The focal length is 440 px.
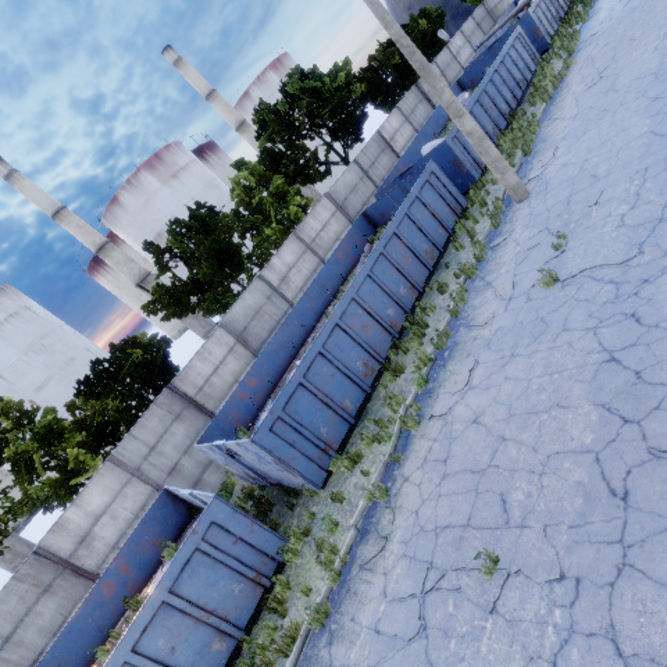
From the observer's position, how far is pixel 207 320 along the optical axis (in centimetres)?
4998

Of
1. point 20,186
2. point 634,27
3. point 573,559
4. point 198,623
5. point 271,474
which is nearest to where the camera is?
point 573,559

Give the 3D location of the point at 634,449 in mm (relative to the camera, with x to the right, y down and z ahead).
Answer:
(3941, 1516, 5507)

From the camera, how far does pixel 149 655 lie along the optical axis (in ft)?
26.7

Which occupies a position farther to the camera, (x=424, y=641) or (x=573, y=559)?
(x=424, y=641)

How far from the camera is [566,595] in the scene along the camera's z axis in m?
5.00

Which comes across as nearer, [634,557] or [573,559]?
[634,557]

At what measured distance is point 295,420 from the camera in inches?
420

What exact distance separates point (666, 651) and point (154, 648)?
318 inches

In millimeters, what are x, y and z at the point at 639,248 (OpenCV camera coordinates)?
(5762, -1605, 7932)

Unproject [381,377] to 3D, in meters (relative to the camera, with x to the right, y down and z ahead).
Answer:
(1.40, 1.24, 12.53)

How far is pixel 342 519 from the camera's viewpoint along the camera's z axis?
9.44 meters

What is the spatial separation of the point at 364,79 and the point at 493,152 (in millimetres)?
20544

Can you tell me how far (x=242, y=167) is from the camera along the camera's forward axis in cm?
2513

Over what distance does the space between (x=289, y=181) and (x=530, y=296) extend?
22931mm

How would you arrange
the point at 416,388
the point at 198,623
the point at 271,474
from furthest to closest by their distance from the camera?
1. the point at 271,474
2. the point at 416,388
3. the point at 198,623

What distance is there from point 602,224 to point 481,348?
376 cm

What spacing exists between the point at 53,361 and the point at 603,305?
44068 millimetres

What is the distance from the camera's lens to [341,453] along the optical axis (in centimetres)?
1129

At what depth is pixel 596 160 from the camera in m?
11.4

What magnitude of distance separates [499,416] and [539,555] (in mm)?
2709

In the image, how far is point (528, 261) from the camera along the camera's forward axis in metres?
10.6
